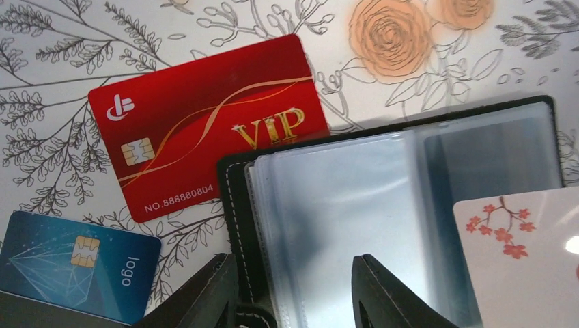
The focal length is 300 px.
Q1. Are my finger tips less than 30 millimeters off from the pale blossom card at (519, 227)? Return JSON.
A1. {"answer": false}

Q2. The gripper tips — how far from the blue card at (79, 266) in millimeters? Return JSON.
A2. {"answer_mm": 84}

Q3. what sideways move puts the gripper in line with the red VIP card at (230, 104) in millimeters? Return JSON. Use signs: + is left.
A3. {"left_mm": 27}

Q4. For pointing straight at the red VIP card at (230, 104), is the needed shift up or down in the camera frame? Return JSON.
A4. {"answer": "up"}

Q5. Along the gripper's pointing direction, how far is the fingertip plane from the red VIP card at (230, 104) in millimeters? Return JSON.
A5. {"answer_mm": 45}

